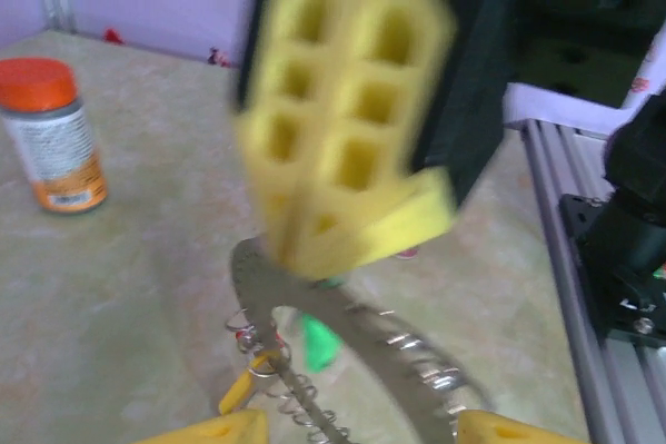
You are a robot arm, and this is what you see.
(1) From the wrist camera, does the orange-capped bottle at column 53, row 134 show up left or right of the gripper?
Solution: left
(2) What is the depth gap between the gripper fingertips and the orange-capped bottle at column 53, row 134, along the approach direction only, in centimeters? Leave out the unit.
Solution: 24.7
